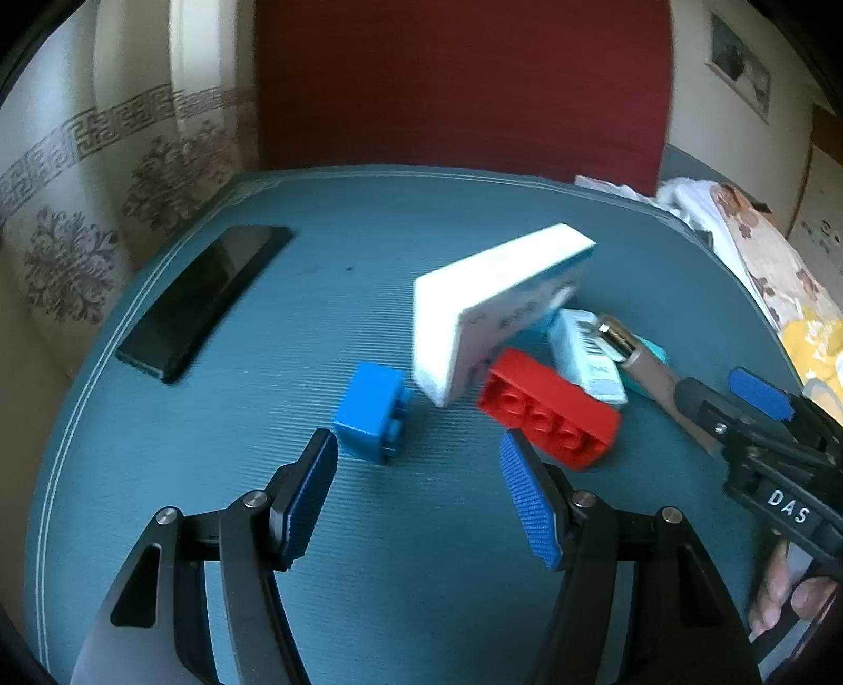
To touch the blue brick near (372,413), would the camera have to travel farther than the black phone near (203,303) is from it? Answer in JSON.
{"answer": "no"}
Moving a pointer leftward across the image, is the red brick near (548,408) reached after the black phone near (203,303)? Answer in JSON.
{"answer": "no"}
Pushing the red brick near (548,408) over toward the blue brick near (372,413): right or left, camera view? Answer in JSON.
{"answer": "left"}
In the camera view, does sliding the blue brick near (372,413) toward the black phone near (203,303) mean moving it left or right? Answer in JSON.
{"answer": "left"}
